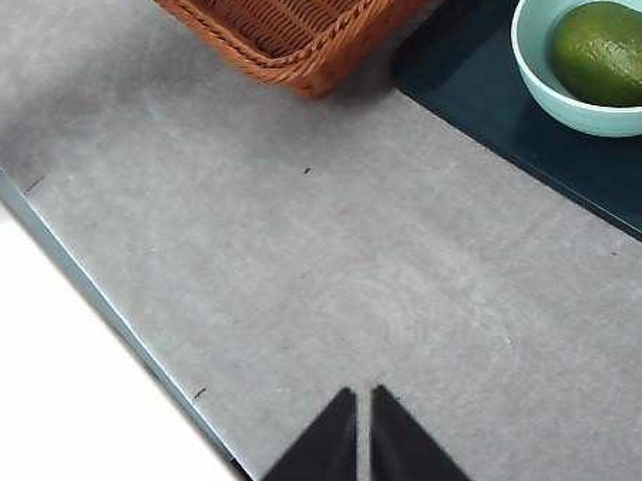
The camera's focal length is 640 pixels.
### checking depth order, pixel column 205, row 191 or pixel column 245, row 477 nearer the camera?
Pixel column 245, row 477 is closer to the camera.

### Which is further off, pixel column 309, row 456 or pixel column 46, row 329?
It's pixel column 46, row 329.

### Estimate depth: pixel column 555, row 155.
About 15.0 inches.

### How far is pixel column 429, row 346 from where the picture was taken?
Estimated at 14.0 inches.

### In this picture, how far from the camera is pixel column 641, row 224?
Somewhere near 13.7 inches.

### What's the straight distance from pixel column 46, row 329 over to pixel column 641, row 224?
It comes to 14.6 inches.

